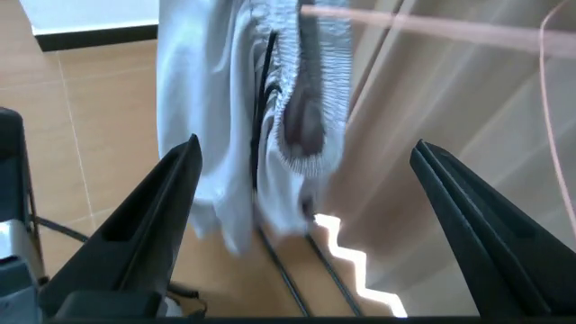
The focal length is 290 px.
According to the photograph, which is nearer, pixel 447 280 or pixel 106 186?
pixel 447 280

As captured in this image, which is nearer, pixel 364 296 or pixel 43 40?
pixel 364 296

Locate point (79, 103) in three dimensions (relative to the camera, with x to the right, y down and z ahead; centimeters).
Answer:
(-95.7, -27.1, 133.3)

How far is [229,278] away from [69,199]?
670mm

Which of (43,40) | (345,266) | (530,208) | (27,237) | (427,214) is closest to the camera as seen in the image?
(27,237)

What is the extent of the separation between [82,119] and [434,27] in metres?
1.405

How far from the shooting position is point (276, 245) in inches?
41.46

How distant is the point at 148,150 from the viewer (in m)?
1.236

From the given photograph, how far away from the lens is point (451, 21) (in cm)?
52.5

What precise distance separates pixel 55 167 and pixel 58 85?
497 mm

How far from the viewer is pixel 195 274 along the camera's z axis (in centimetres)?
96.1

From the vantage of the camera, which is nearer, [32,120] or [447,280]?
[447,280]

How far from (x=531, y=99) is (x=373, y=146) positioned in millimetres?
375

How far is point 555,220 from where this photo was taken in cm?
51.8

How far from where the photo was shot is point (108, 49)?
5.206 feet

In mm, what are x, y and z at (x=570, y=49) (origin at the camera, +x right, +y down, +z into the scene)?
(412, -162, 412)

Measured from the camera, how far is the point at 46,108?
1.290 m

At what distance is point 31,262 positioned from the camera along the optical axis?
0.332m

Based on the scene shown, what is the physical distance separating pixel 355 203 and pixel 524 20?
0.665 meters

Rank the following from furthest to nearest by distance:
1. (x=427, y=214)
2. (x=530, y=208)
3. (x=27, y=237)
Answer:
(x=427, y=214) → (x=530, y=208) → (x=27, y=237)

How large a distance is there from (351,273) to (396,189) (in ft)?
1.333

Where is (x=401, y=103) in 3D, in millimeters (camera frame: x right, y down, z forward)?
(274, -139, 681)

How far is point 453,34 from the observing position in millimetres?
538
